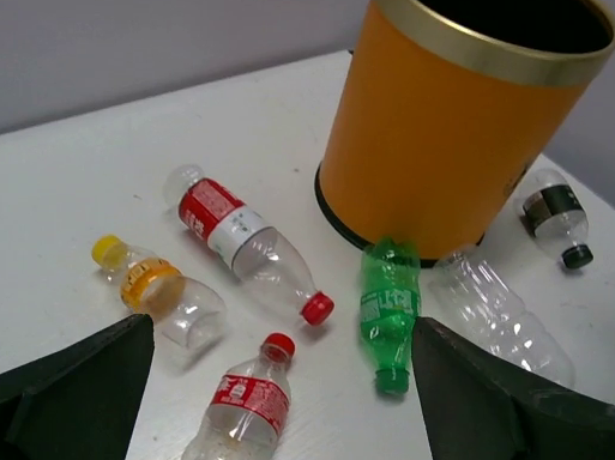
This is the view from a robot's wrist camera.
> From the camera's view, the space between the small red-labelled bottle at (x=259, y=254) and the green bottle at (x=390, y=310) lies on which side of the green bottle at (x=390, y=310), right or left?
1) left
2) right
1
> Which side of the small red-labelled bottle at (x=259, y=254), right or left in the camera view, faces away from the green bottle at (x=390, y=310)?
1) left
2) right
1
